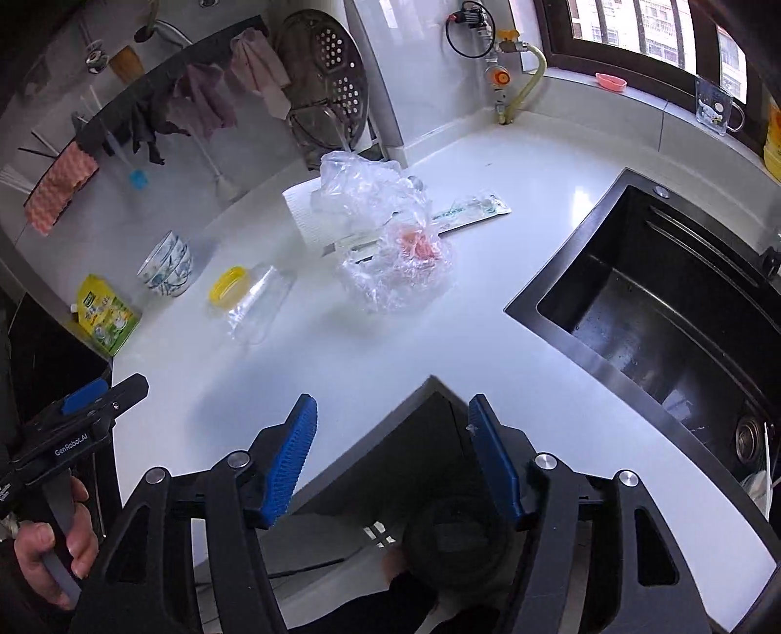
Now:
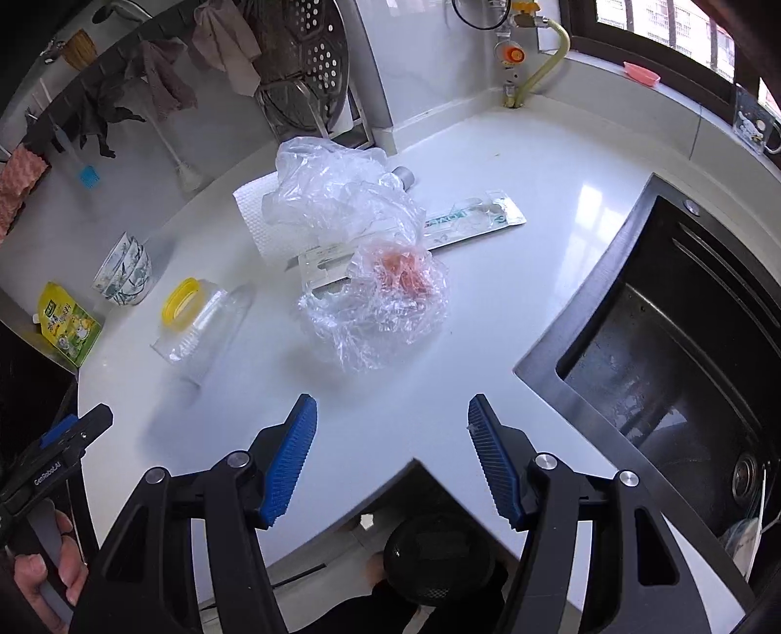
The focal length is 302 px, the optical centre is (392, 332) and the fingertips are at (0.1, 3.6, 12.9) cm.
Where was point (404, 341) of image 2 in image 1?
[421, 285]
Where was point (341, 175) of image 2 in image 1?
[369, 179]
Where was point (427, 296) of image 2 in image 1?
[436, 259]
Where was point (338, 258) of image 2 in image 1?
[366, 243]
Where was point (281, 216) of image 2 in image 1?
[326, 207]
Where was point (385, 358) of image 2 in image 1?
[408, 299]
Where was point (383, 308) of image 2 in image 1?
[405, 264]
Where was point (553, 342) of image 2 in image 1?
[535, 291]
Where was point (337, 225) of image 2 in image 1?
[368, 212]
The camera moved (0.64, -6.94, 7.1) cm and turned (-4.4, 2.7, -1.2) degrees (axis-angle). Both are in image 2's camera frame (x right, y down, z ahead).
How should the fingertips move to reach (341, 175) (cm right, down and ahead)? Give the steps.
Same point in image 1: (369, 179)
Lens distortion: too large to triangulate
Depth by eye ≈ 22.8 cm
Right of the camera ≈ -4.3 cm
Down from the camera ≈ -13.3 cm
Offset = (right, down, depth) − fingertips = (-4.3, -13.3, 22.8) − (0.1, 3.6, 12.9) = (-4.4, -16.9, 9.9) cm
Between the fingers? no
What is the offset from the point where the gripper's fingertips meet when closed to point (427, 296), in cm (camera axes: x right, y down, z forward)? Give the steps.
Same point in image 1: (436, 259)
Lens distortion: small
Corrected for the turn = (436, 259) rotated by (4.4, -2.7, 1.2) degrees = (424, 235)
Shift in y = 235 − 296 = -61 px
Pixels from centre = 235 − 332 = -97 px
Depth = (focal length × move down − pixels from centre × move ahead) ÷ shift = (302 × (-6.94) − (-97) × 7.1) ÷ (-61) = (-2095.88 − (-688.7)) ÷ (-61) = -1407.18 ÷ (-61) = 23.1 cm
Right of the camera = (x − centre x) × depth ÷ focal length = (427 − 392) × 23.1 ÷ 302 = 2.7 cm
Down from the camera = (y − centre y) × depth ÷ focal length = (296 − 332) × 23.1 ÷ 302 = -2.8 cm
Offset = (right, down, depth) − fingertips = (2.7, -2.8, 23.1) − (0.1, 3.6, 12.9) = (2.6, -6.4, 10.2) cm
Between the fingers? no
